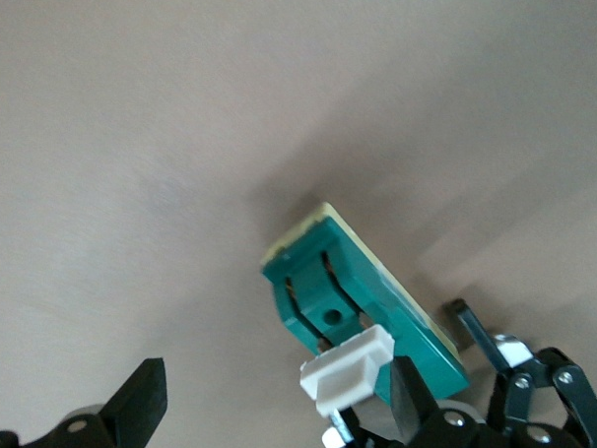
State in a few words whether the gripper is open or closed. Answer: The gripper is open.
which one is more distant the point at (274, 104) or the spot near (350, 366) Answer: point at (274, 104)
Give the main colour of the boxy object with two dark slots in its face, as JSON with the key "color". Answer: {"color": "teal"}
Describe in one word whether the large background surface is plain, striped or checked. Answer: Plain
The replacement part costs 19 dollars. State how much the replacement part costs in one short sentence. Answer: The replacement part costs 19 dollars.
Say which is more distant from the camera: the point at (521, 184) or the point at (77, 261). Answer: point at (77, 261)
